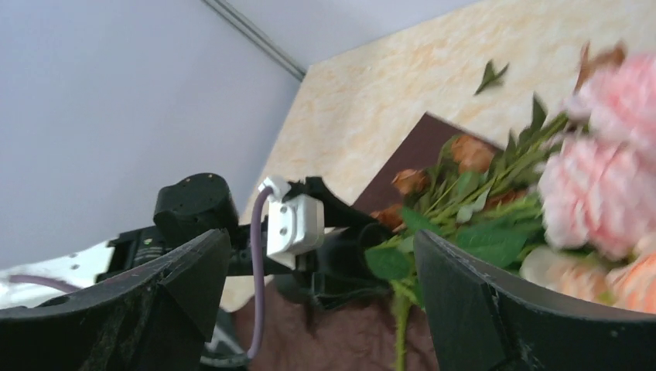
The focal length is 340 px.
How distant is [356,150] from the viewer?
26.22 inches

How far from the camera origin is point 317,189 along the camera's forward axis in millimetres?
352

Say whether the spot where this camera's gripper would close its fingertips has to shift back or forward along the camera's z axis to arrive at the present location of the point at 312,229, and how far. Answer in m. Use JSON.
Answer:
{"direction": "forward", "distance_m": 0.122}

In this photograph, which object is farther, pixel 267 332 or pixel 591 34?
pixel 267 332

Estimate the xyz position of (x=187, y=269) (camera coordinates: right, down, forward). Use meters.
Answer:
(-0.043, 0.025, 0.102)

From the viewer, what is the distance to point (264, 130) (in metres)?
0.977

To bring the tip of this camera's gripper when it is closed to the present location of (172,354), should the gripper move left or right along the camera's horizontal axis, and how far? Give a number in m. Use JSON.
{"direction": "left", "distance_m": 0.040}

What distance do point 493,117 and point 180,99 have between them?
0.706 meters

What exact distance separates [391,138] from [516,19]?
26.9 cm

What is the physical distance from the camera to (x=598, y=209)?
18.4cm

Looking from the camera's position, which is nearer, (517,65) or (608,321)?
(608,321)

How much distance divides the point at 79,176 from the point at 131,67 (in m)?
0.266

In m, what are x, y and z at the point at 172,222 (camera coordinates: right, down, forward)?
(-0.143, 0.032, 0.305)

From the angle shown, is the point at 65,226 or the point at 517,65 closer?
the point at 517,65

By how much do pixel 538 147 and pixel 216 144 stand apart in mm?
781

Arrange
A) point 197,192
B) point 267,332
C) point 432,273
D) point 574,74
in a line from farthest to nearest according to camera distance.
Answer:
point 267,332, point 574,74, point 197,192, point 432,273

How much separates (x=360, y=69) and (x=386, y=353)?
0.611 meters

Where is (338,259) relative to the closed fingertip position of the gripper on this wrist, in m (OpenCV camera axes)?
(0.015, 0.060, 0.229)

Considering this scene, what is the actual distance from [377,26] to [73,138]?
2.298 ft

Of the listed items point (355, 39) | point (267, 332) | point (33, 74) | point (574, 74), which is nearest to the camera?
point (574, 74)

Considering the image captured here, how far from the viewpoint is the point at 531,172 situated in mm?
259

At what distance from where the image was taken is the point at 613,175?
18.0cm

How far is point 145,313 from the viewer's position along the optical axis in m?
0.079

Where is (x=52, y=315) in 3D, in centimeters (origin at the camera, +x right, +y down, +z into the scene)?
(-4.4, 2.1, 5.3)

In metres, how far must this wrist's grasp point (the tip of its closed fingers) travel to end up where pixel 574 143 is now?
0.168

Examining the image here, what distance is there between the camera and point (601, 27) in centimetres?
42.1

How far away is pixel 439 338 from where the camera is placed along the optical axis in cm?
11.6
